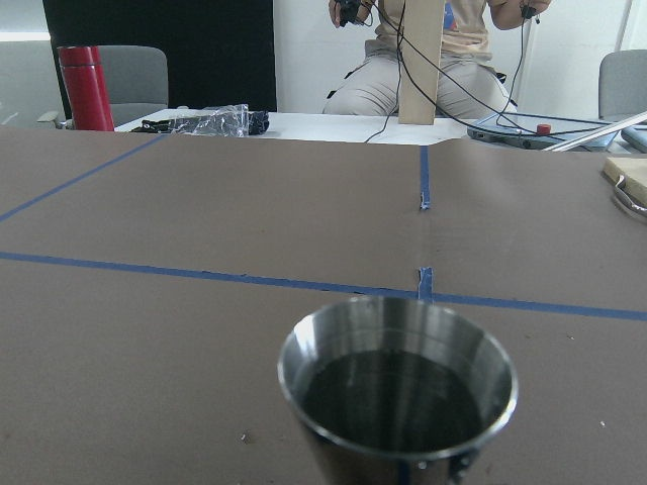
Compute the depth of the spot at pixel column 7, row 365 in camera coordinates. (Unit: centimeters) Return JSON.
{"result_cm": 27.0}
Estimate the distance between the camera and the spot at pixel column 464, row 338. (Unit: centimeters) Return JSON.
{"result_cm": 10.8}
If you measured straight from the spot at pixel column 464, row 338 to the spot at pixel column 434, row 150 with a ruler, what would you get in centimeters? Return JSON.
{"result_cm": 58.2}
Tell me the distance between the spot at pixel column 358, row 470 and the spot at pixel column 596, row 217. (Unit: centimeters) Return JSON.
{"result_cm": 45.0}
